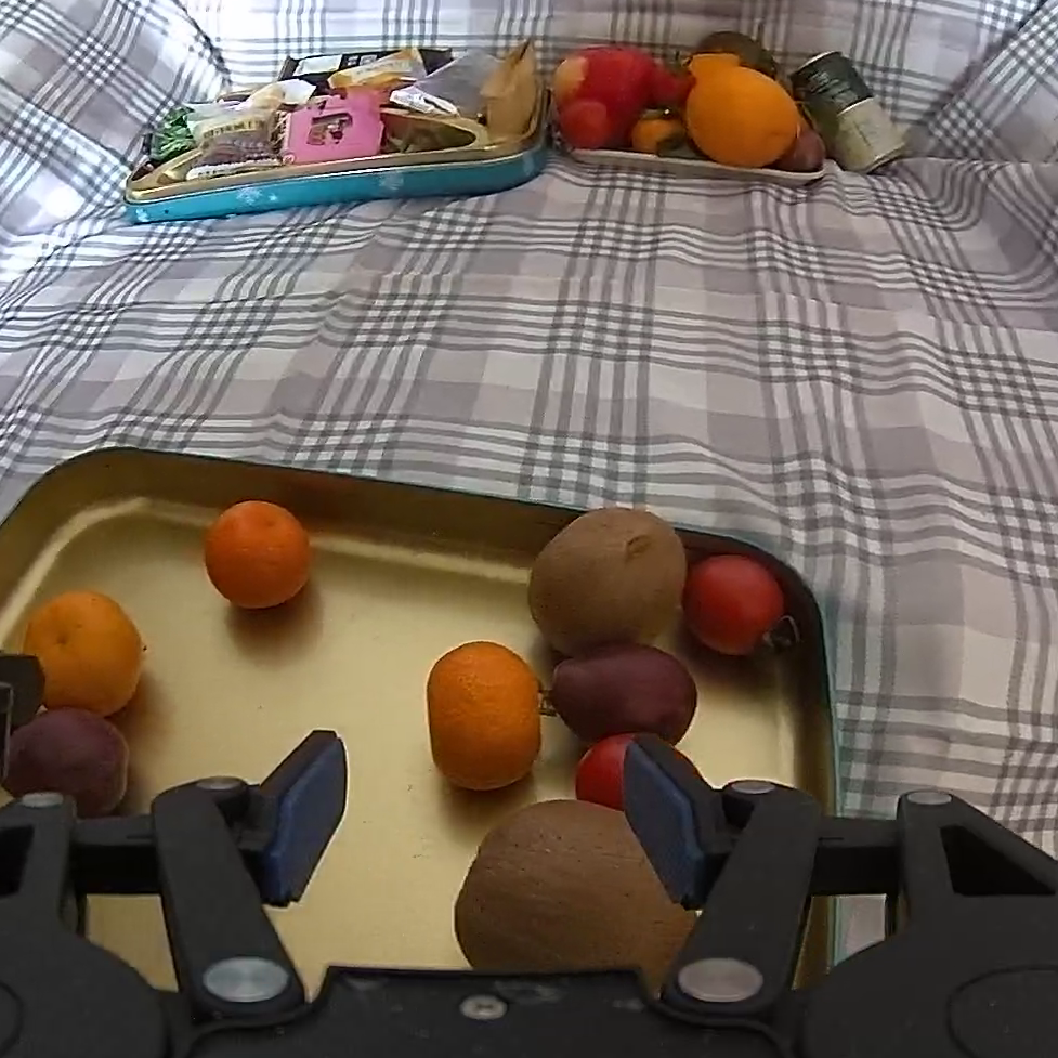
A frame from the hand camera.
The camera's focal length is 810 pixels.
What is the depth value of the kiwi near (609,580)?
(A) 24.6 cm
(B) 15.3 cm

A

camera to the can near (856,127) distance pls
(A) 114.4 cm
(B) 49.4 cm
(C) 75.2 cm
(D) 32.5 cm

B

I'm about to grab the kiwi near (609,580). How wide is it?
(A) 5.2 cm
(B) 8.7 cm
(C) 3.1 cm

A

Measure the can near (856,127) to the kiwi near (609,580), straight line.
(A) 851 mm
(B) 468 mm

B

